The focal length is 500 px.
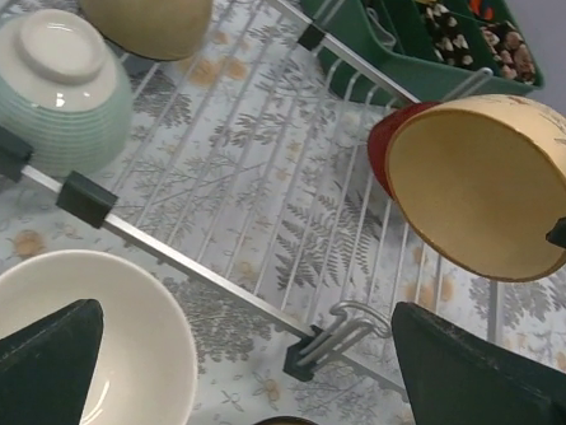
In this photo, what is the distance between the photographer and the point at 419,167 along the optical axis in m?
0.296

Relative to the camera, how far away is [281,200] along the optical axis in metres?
0.461

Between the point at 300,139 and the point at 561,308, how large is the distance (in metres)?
0.391

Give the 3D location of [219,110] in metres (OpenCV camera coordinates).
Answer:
(-0.060, -0.095, 0.472)

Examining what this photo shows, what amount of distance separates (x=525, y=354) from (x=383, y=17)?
400 millimetres

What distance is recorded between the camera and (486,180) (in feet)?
0.900

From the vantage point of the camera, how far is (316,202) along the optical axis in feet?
1.582

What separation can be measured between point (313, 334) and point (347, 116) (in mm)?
308

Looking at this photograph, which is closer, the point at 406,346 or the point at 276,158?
the point at 406,346

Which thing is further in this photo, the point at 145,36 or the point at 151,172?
the point at 151,172

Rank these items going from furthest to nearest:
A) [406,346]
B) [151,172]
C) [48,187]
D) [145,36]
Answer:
[151,172] → [145,36] → [48,187] → [406,346]

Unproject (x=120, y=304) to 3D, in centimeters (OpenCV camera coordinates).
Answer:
(-9.1, 5.1, 27.1)

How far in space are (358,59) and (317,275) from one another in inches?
8.56

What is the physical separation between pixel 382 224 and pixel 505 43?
356 mm

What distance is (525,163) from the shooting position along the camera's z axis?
24.9cm

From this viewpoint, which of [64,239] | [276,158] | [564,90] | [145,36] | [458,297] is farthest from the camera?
[564,90]

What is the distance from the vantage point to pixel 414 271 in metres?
0.512

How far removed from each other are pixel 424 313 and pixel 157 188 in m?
0.298

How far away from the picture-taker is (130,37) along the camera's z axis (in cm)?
37.6

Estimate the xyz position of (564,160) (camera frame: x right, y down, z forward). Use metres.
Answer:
(0.125, -0.023, 0.231)

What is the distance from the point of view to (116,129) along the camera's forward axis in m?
0.314

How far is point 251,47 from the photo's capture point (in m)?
0.536

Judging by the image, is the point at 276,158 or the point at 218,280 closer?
the point at 218,280
